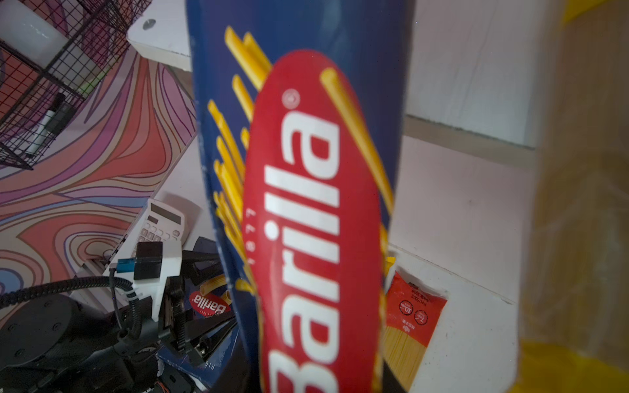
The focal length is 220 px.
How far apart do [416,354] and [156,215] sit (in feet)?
1.904

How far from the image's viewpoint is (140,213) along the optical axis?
24.61 inches

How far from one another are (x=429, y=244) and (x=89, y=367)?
0.485 meters

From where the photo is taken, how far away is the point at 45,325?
214mm

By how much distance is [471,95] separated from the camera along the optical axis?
4.28 inches

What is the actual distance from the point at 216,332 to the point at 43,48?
0.399 meters

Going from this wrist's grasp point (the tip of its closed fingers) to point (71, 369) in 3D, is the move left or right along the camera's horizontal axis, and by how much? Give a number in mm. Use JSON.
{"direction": "left", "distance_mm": 265}

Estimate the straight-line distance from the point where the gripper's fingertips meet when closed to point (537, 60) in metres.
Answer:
0.162

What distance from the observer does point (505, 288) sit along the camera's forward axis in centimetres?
31.0

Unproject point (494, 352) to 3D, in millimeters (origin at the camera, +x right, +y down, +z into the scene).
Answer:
(300, 228, 341)

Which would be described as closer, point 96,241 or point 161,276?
point 161,276

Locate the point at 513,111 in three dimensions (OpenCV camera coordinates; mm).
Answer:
(98, -37, 102)

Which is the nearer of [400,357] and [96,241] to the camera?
[400,357]

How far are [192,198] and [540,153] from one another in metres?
0.588

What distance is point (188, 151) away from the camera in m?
0.597

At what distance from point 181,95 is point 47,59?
0.332 meters

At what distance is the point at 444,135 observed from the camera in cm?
11.1

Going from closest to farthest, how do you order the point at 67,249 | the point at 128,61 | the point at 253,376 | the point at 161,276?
the point at 253,376 < the point at 161,276 < the point at 128,61 < the point at 67,249

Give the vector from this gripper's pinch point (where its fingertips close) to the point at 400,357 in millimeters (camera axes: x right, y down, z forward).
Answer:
(155, 185, 248)

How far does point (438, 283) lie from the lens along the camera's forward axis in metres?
0.385

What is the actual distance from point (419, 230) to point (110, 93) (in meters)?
0.661

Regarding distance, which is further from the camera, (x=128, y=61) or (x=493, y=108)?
(x=128, y=61)

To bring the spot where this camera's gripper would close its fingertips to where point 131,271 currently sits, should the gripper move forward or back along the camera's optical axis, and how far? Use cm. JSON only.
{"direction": "forward", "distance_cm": 15.5}

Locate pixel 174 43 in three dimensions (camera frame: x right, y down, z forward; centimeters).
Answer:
(-9.9, -11.2, 17.3)

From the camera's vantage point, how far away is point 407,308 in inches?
14.08

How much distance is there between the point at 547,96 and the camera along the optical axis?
101 millimetres

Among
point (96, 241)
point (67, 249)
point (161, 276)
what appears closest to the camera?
point (161, 276)
